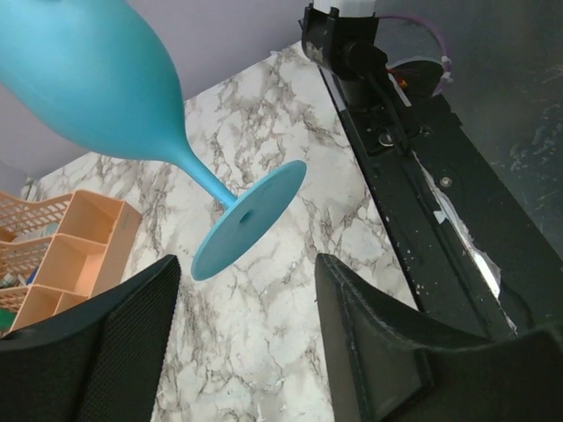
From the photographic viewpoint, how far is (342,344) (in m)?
0.10

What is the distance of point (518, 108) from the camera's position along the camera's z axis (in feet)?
1.45

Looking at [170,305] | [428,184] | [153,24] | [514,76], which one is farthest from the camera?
[153,24]

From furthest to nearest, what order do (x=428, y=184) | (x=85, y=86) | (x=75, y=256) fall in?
(x=75, y=256), (x=428, y=184), (x=85, y=86)

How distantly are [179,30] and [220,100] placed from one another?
0.16 m

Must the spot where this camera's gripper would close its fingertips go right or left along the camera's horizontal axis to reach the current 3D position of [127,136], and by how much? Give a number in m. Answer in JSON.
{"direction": "left", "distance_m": 0.061}

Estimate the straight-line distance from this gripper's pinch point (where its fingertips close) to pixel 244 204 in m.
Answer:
0.03

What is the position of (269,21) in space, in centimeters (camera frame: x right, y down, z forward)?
(-2.4, -37.0, 74.4)

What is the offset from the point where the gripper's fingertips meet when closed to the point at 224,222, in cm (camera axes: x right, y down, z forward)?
(-1.1, -1.6, 1.4)

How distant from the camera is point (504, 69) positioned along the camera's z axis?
1.583ft

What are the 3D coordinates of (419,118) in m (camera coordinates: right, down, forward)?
(0.175, -0.118, 0.493)

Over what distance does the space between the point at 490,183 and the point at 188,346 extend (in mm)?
381

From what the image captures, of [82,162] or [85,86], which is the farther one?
[82,162]

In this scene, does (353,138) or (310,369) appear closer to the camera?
(310,369)

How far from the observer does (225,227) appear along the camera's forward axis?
0.17 m

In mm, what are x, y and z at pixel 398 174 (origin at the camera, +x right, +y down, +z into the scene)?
(140, -44, 462)

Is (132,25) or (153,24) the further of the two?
(153,24)

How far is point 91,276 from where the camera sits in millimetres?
556

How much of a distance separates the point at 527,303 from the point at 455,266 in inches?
2.57

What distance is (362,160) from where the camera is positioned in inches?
19.55

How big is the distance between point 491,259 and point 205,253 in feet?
0.99

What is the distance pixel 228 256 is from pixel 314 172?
0.35 meters

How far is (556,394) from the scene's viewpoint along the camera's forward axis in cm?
3.4

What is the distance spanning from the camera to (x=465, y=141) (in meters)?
0.45

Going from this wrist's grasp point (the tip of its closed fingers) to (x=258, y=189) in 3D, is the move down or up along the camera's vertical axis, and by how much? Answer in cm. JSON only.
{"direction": "up", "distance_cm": 3.0}

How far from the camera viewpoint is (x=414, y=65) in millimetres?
557

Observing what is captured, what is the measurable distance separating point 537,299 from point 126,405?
0.35 metres
